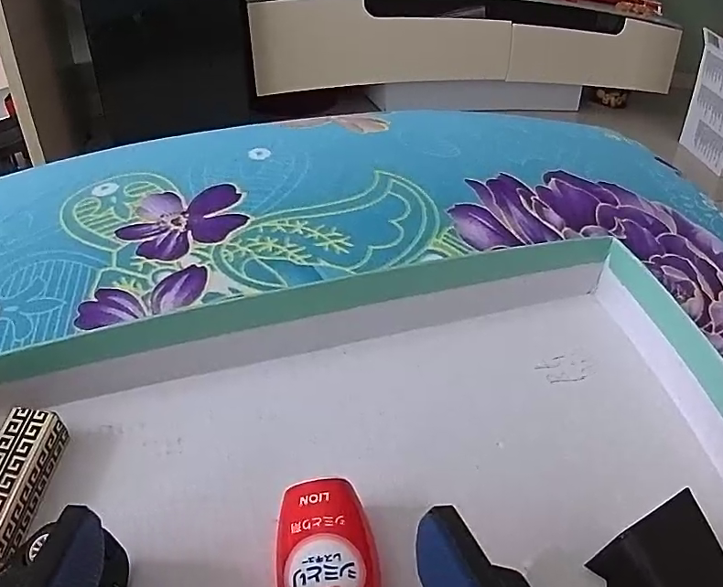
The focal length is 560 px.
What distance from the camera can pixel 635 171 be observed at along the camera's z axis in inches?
13.71

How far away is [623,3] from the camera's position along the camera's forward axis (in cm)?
141.7

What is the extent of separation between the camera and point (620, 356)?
0.721 ft

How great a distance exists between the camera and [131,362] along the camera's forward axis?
19.1cm

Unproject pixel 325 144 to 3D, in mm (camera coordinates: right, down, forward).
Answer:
(-19, -90, 330)

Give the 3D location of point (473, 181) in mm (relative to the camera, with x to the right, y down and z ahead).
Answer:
(64, -63, 308)

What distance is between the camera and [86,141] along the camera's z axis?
4.088 ft

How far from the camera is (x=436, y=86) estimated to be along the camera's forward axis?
138.4cm

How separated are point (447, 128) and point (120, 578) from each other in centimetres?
31.6

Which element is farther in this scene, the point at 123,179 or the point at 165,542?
the point at 123,179

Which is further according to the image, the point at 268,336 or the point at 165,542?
the point at 268,336

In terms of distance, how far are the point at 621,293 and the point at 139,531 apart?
0.21m

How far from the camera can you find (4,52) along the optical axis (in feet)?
2.30

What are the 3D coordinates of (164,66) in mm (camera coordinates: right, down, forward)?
(-393, -495, 1070)

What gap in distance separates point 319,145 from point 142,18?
909mm

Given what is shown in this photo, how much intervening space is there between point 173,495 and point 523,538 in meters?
0.11

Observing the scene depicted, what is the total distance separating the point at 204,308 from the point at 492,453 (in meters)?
0.11

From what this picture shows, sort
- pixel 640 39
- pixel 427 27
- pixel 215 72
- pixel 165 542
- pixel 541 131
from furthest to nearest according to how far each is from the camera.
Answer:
pixel 640 39 → pixel 427 27 → pixel 215 72 → pixel 541 131 → pixel 165 542

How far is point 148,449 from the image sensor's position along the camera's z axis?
177 mm

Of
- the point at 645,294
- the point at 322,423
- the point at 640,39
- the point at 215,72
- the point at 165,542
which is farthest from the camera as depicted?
the point at 640,39

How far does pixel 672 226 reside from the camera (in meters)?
0.30

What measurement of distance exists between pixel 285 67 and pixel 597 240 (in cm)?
111.0

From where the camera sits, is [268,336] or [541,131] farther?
[541,131]
